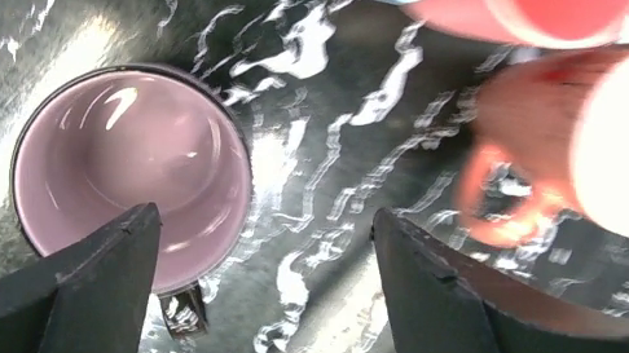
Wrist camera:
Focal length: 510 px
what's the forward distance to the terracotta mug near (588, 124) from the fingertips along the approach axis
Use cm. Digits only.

5.2

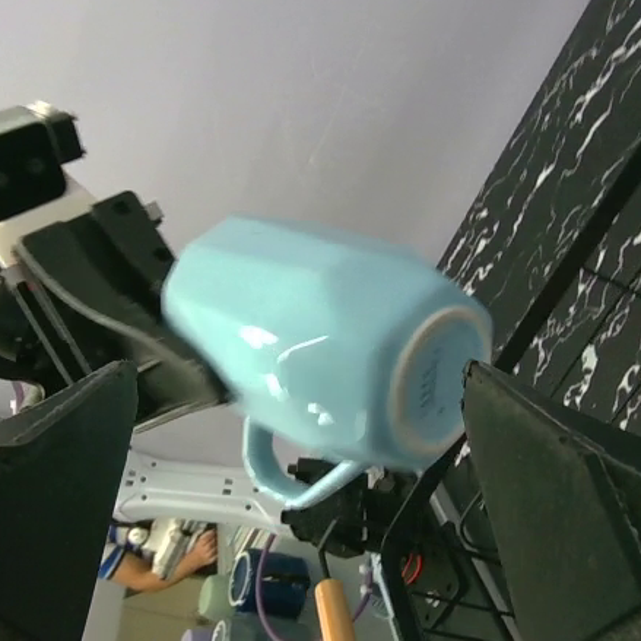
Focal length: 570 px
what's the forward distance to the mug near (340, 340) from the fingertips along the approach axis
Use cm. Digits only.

1.3

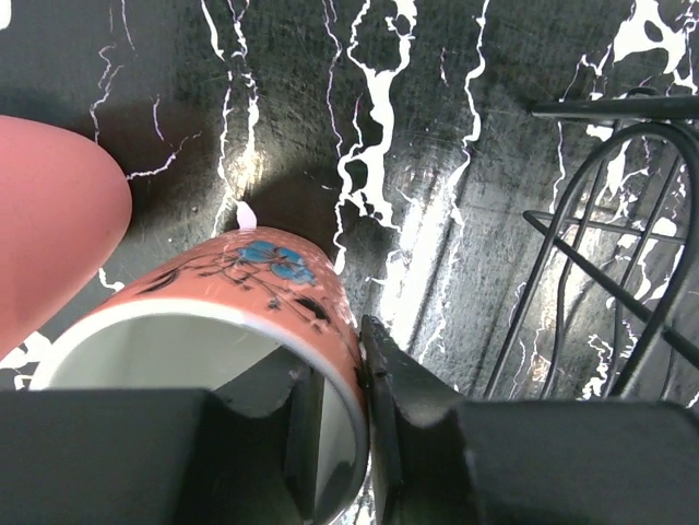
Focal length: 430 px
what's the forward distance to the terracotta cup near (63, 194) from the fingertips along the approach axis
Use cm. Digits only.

2.0

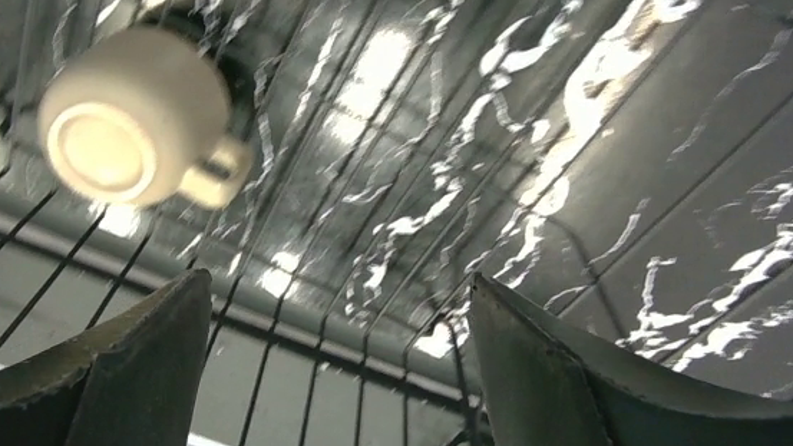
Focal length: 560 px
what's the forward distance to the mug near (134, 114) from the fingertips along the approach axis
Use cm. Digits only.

7.4

